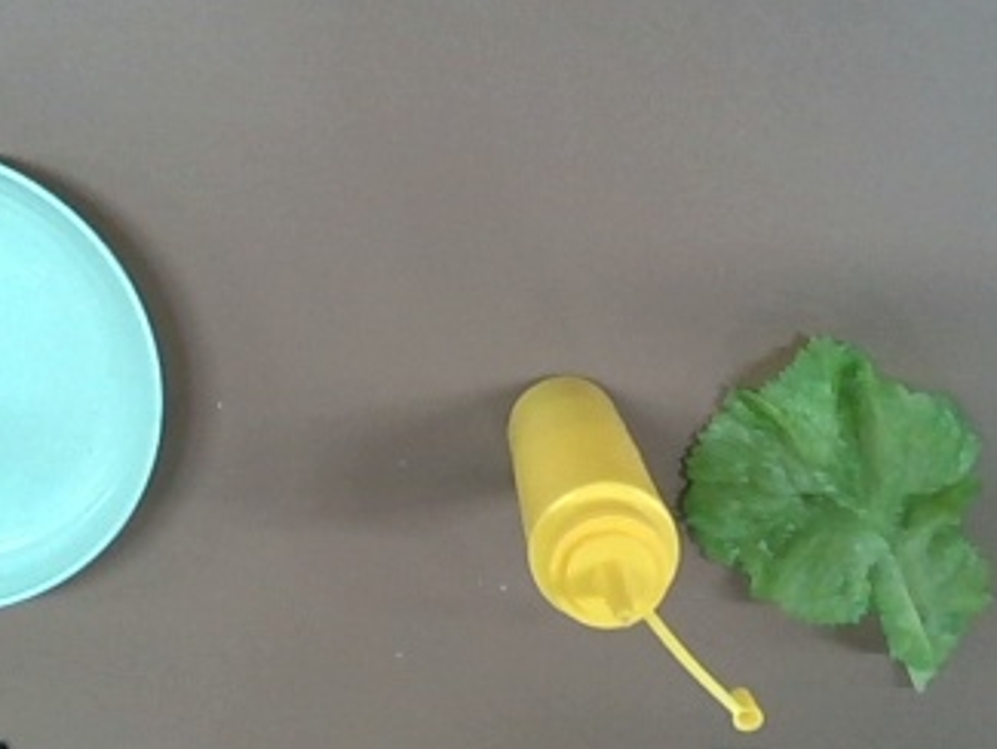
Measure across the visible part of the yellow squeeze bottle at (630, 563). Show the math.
Physical size ≈ 4.5 cm
Endpoints: (550, 604), (678, 539)
Size in pixels = √((678 - 550)² + (604 - 539)²) = 144 px
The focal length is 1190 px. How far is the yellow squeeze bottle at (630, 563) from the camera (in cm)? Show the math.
Distance from the camera = focal length × physical size / size in pixels = 1190 × 4.5 / 144 = 37.2 cm
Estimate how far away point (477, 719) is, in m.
0.542
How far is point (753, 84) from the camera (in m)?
0.471
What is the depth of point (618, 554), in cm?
36.1
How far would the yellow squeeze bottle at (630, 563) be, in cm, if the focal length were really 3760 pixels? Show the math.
Distance from the camera = focal length × physical size / size in pixels = 3760 × 4.5 / 144 = 117.5 cm
